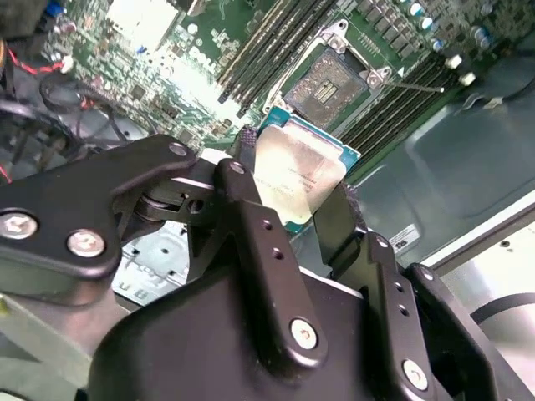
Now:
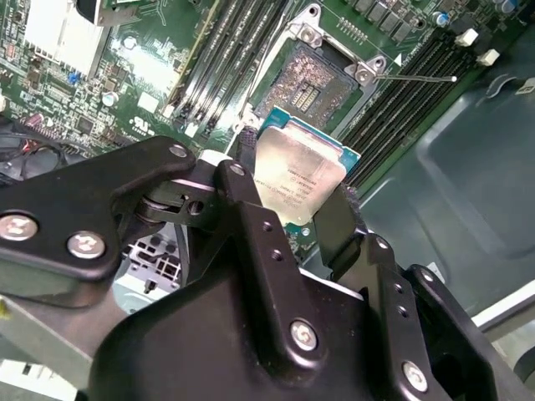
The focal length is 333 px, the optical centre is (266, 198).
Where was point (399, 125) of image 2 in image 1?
[395, 123]
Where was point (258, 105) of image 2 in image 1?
[287, 93]
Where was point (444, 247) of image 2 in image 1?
[421, 214]
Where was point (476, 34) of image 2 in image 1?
[460, 60]
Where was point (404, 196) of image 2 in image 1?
[393, 179]
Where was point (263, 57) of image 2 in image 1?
[298, 55]
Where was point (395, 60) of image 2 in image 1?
[399, 72]
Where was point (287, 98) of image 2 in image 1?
[311, 90]
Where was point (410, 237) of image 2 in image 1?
[396, 208]
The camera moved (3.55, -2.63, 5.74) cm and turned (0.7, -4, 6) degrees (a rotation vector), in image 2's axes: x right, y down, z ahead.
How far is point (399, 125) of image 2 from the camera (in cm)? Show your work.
Same point in image 1: (395, 123)
Lens distortion: small
Without the rotation = (395, 123) rotated by (-0.7, 4, -6) degrees = (413, 110)
Shift in y = 110 - 125 = -15 px
Pixels from centre = 110 - 198 = -88 px
Depth = (focal length * move down - pixels from centre * move ahead) / shift = (333 * (-2.63) - (-88) * 5.74) / (-15) = (-875.79 - (-505.12)) / (-15) = -370.67 / (-15) = 24.7 cm
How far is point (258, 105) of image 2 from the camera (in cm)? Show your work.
Same point in image 1: (287, 93)
Lens distortion: small
Without the rotation = (287, 93) rotated by (-0.7, 4, -6) degrees = (299, 94)
Shift in x = 299 - 258 = 41 px
Pixels from centre = 299 - 266 = 33 px
Depth = (focal length * move right - pixels from centre * move ahead) / shift = (333 * 3.55 - 33 * 5.74) / 41 = (1182.15 - 189.42) / 41 = 992.73 / 41 = 24.2 cm
